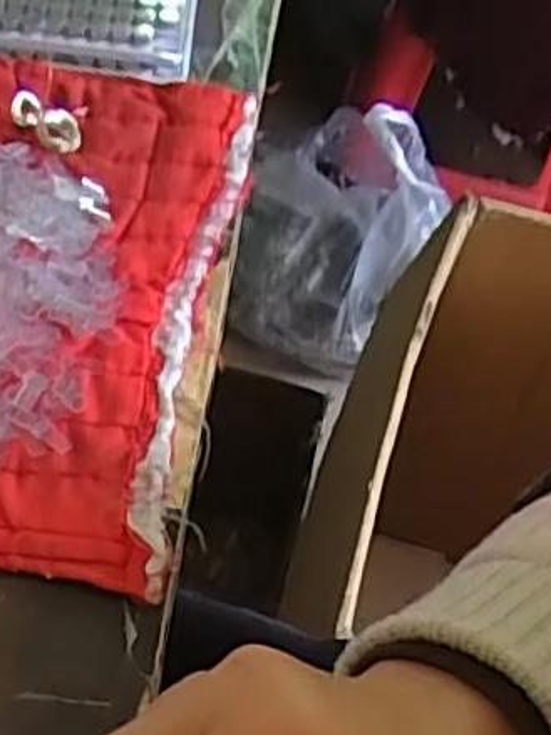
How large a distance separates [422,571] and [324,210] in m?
0.56

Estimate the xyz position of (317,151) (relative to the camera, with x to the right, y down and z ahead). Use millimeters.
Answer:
(50, -290, 1500)

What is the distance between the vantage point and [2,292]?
433 millimetres

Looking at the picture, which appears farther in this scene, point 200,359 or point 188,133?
point 188,133

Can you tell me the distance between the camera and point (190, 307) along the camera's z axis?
1.500 ft

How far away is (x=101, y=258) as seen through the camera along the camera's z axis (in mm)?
460

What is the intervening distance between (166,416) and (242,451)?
1.946 ft

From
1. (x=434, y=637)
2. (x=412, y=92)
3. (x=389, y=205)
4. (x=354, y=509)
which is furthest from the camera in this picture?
(x=412, y=92)

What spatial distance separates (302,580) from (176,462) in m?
0.53

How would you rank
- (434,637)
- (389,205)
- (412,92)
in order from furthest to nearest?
(412,92) > (389,205) > (434,637)

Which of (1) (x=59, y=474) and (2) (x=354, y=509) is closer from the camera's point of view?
(1) (x=59, y=474)

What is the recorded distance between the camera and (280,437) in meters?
1.00

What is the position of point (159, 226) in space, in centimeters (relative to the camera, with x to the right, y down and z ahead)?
(-5.5, -6.4, 48.3)

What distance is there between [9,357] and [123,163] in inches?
5.37

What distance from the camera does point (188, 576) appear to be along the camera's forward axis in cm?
102.2

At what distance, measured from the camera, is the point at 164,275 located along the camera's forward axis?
18.10 inches

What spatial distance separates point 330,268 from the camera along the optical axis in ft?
4.86

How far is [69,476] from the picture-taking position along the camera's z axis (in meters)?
0.38

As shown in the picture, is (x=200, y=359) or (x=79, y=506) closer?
(x=79, y=506)

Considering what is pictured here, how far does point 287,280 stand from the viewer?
1.46m

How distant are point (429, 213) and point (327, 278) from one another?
0.25 metres

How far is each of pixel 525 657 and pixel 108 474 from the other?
183mm

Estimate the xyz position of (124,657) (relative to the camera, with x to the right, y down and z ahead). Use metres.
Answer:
(-0.052, 0.102, 0.338)
